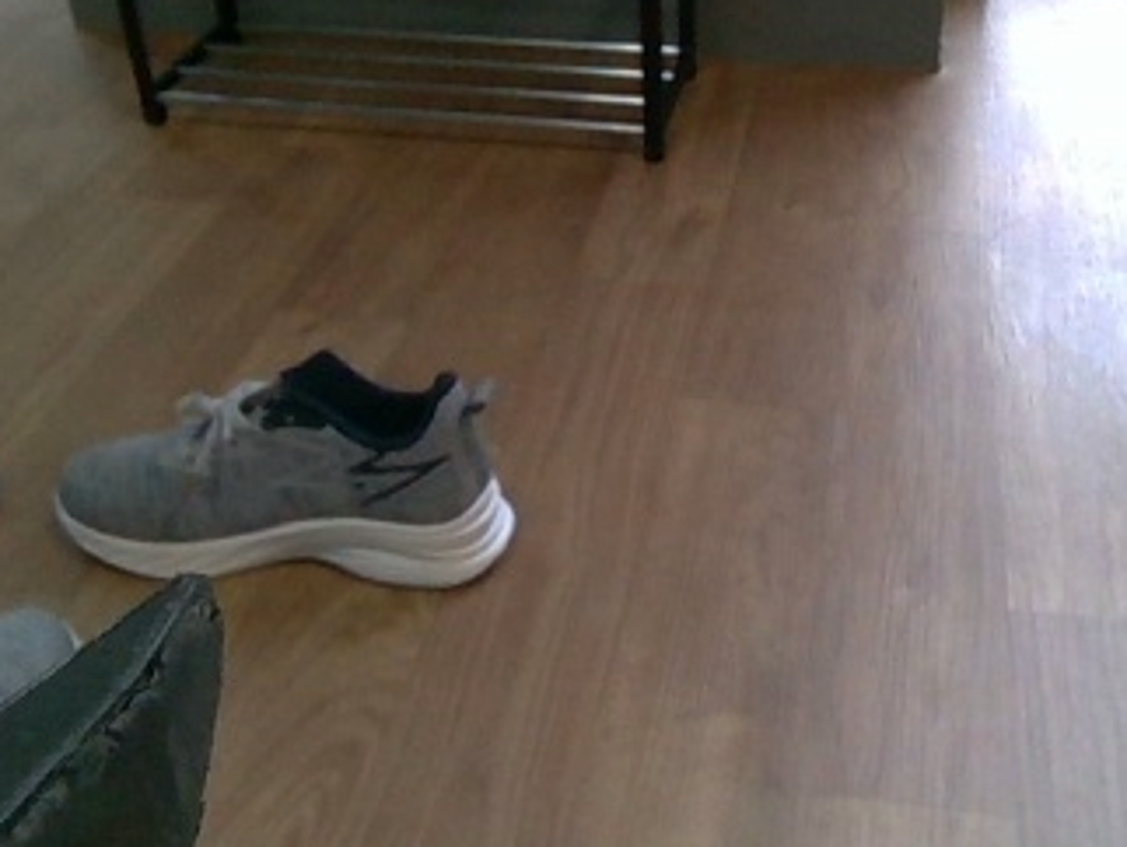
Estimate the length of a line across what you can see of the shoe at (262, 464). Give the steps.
Real size ≈ 25.5 cm
Edges: (76, 457), (492, 474)
Size in pixels = √((492 − 76)² + (474 − 457)²) = 416 px
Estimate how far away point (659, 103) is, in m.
1.268
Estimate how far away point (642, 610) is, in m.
0.799
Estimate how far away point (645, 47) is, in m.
1.256
